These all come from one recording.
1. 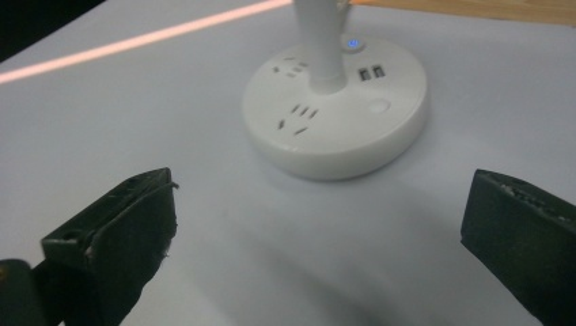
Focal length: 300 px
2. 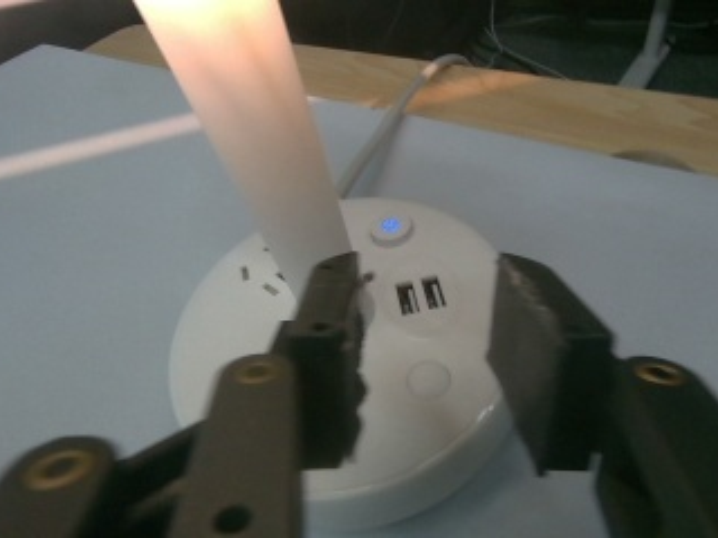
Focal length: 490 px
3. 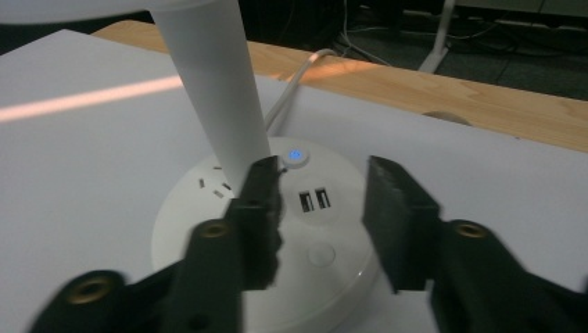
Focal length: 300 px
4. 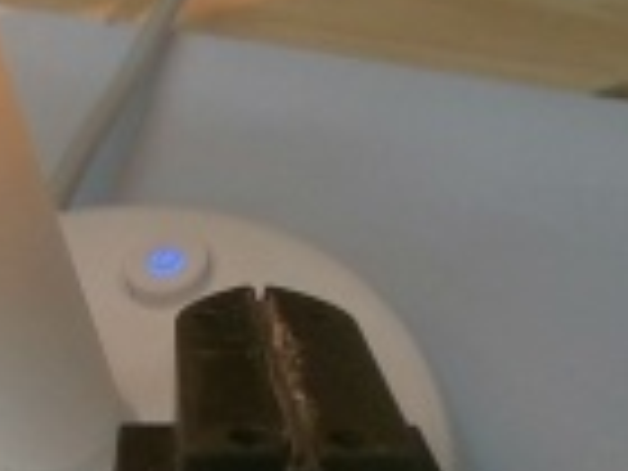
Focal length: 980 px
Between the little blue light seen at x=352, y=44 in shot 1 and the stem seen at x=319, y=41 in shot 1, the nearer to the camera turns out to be the stem.
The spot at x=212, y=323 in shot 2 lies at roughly 166 mm from the camera.
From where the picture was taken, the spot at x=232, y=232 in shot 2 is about 244 mm away.
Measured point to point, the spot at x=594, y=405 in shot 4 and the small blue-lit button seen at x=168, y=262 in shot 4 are 81 mm apart.
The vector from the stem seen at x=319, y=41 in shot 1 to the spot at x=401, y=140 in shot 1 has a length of 68 mm.
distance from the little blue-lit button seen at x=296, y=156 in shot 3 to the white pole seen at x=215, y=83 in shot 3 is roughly 92 mm
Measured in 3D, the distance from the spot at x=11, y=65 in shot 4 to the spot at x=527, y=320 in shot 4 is 169 mm.
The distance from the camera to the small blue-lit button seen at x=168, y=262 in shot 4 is 172 mm.
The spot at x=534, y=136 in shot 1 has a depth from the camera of 166 mm.
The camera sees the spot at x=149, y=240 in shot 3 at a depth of 184 mm.
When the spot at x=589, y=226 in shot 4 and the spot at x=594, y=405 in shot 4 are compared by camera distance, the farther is the spot at x=589, y=226 in shot 4.
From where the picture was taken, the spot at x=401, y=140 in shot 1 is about 157 mm away.
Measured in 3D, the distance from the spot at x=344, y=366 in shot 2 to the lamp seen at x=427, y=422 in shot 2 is 62 mm.
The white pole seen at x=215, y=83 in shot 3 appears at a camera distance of 90 mm.
